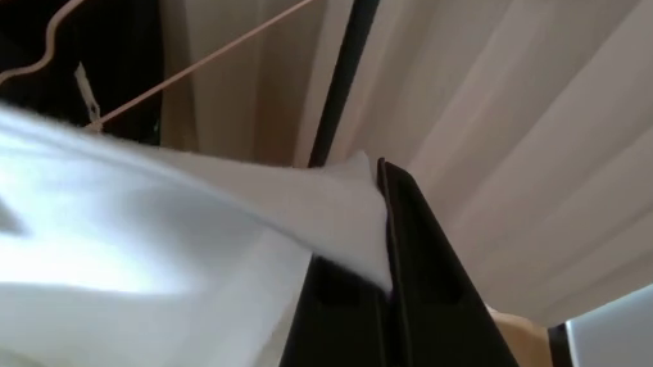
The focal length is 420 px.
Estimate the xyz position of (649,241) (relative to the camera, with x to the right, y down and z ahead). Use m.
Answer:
(0.740, 0.133, 0.895)

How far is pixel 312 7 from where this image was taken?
2.053 ft

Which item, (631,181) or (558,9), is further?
(631,181)

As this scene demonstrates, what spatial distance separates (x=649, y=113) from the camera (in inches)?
25.63

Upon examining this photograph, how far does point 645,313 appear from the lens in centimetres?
100.4

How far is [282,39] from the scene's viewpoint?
0.687m

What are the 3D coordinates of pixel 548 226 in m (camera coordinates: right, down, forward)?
(0.521, 0.100, 0.933)

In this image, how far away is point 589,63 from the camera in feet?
2.001

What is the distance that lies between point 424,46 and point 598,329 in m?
1.020

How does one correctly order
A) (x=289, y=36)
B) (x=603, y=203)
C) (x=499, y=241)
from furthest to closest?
(x=499, y=241)
(x=603, y=203)
(x=289, y=36)

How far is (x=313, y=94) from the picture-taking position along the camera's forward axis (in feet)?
2.471

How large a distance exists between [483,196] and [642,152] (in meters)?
0.303

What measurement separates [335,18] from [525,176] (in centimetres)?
50.1

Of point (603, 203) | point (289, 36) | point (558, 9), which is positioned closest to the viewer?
point (558, 9)

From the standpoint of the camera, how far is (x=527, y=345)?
129.4 centimetres

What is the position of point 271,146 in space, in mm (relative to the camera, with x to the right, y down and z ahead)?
(-119, -81, 918)

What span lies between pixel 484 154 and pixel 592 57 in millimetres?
257

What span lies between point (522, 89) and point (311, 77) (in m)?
0.358

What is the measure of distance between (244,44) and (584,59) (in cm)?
54.4

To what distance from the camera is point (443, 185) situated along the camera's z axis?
2.960 ft

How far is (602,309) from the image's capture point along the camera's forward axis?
1145mm

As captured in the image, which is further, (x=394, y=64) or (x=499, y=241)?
(x=499, y=241)
